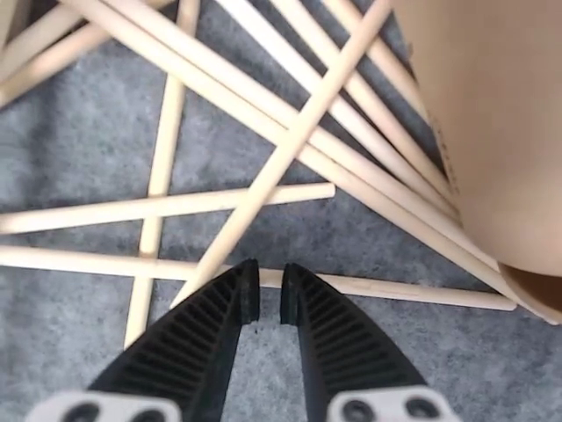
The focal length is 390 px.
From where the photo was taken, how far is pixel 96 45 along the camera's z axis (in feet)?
0.364

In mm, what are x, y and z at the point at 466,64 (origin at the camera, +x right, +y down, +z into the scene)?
(36, -30, 81)

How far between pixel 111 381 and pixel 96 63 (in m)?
0.085

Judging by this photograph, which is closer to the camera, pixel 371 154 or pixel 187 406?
pixel 187 406

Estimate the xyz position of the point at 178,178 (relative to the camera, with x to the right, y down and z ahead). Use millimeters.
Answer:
(-34, -10, 120)

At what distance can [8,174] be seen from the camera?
0.377 feet

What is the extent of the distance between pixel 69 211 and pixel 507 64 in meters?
0.114

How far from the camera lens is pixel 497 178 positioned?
8.8 cm

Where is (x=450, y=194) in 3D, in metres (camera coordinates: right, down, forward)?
(0.052, -0.005, 0.128)

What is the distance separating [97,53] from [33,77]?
19 millimetres

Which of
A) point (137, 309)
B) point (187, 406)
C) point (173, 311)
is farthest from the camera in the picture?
point (137, 309)

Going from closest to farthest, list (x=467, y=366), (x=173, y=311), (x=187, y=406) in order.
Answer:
(x=187, y=406) < (x=173, y=311) < (x=467, y=366)

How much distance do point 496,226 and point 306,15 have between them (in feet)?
0.249

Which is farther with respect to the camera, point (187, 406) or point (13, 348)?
point (13, 348)

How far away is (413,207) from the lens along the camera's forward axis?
12.5 cm

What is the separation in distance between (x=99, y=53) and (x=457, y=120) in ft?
0.319

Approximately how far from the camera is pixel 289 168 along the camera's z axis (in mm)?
125

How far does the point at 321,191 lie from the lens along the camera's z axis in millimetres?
122

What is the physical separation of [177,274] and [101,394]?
0.164 feet

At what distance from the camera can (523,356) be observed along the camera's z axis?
0.147 m

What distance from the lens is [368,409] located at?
0.239ft

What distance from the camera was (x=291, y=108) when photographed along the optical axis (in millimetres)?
114

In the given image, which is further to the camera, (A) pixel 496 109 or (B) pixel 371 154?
(B) pixel 371 154
